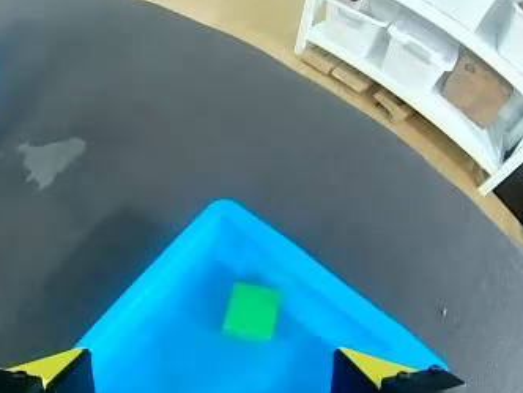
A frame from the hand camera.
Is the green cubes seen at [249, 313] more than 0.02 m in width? yes
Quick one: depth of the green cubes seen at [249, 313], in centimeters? 19.7
